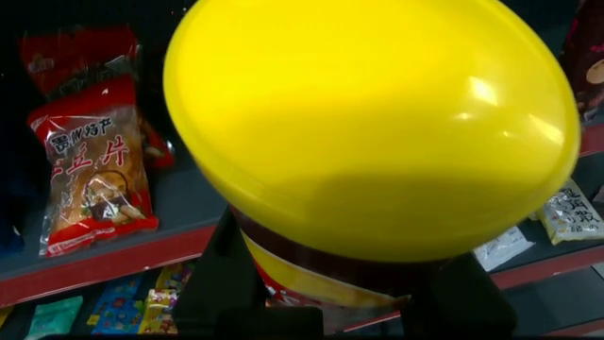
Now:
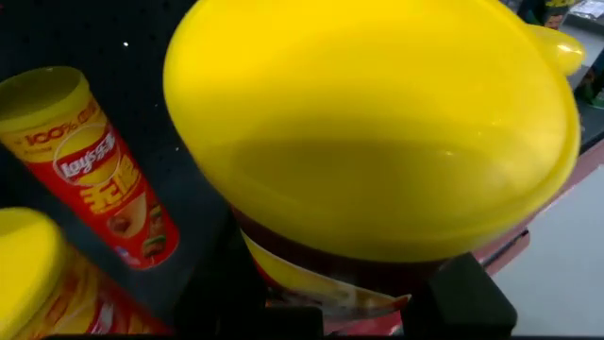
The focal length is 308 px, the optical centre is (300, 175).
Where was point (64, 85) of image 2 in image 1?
out of view
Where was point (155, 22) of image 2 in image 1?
out of view
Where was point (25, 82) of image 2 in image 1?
out of view
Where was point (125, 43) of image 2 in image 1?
out of view
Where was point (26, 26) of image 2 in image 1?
out of view
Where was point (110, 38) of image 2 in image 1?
out of view
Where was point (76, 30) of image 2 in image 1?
out of view
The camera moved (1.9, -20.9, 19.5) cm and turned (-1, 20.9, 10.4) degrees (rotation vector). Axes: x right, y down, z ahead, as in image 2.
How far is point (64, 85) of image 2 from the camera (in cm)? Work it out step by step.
Match in image 1: out of view, so can't triangulate
Estimated depth ≈ 21.9 cm
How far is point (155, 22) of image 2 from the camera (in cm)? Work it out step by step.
Match in image 1: out of view, so can't triangulate
Estimated depth ≈ 32.4 cm
